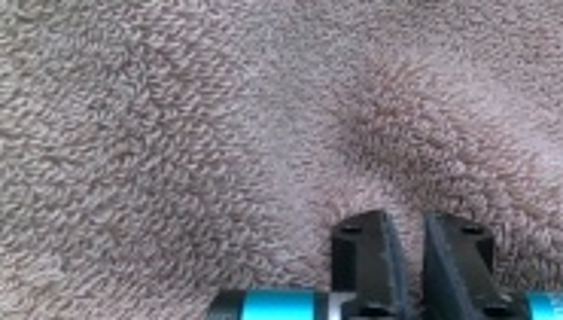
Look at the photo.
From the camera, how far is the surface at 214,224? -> 0.103 meters.
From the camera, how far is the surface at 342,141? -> 0.120 meters.
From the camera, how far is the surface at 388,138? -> 0.115 meters.
